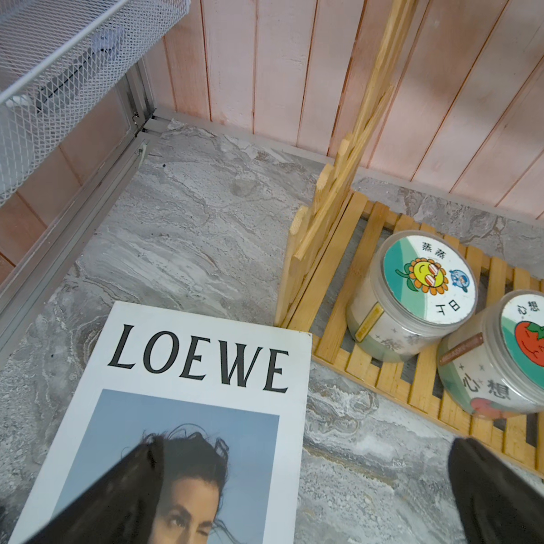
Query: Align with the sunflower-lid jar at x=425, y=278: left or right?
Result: Right, judging by the image.
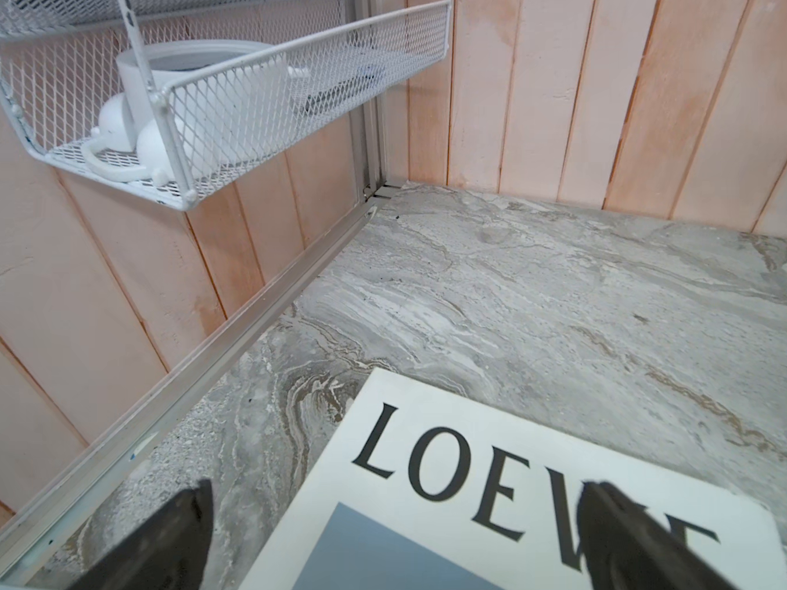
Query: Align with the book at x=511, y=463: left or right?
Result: Right, judging by the image.
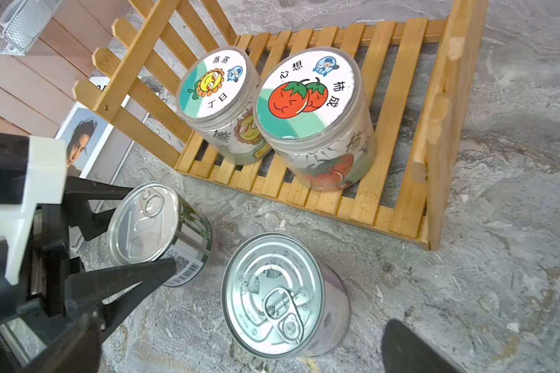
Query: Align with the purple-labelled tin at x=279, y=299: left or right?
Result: Right, judging by the image.
